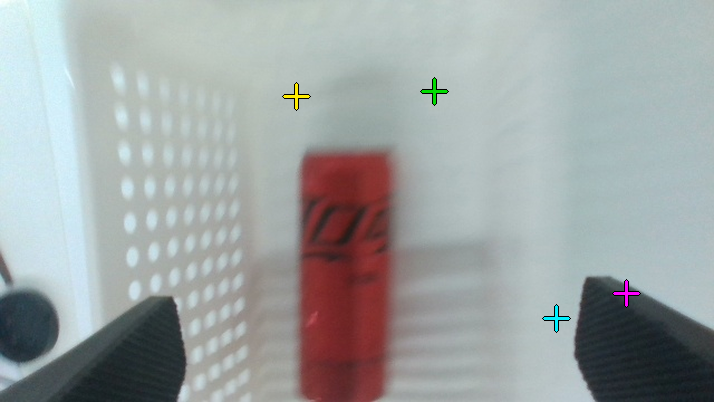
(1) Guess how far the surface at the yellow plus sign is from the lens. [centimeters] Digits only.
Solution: 32.7
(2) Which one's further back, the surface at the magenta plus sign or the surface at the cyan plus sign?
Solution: surface at the cyan plus sign
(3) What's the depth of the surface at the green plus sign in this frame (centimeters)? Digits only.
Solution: 30.8
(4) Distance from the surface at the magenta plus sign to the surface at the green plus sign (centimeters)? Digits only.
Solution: 22.3
